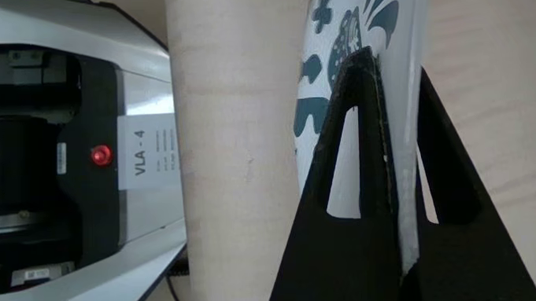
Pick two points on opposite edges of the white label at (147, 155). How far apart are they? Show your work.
Physical size ≈ 10.7 cm
Opposite edges: (145, 114), (149, 187)
Apparent size = √((149 - 145)² + (187 - 114)²) = 73 px
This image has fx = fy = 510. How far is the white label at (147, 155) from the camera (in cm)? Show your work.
Distance from the camera = focal length × physical size / apparent size = 510 × 10.7 / 73 = 74.8 cm
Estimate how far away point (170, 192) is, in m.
0.731
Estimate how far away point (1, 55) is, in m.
0.751
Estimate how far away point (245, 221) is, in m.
0.220
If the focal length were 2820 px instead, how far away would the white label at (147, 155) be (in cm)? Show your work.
Distance from the camera = focal length × physical size / apparent size = 2820 × 10.7 / 73 = 413.3 cm
